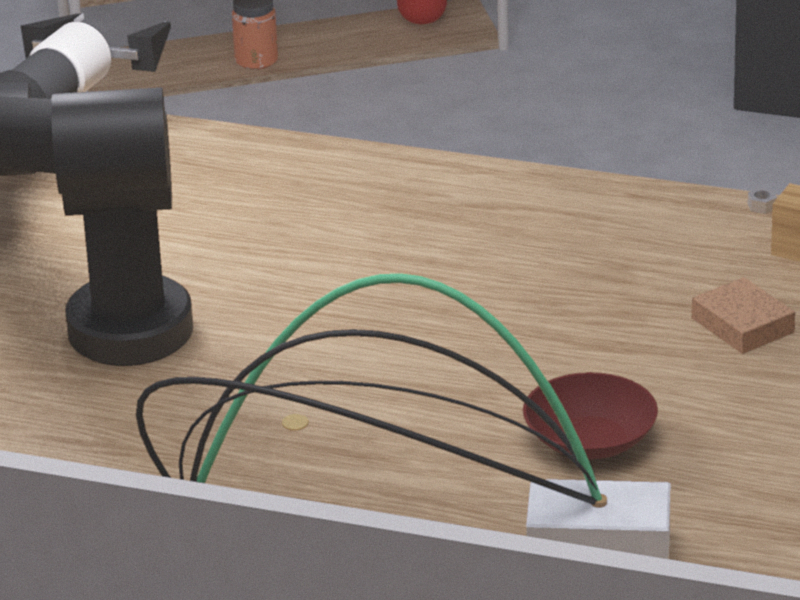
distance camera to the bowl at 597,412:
3.01 m
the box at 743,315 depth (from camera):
3.10 m
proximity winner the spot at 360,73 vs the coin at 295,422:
the coin at 295,422
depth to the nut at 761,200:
3.30 m
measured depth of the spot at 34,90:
3.29 m
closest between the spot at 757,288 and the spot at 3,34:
the spot at 757,288
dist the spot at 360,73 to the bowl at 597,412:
2.09 m
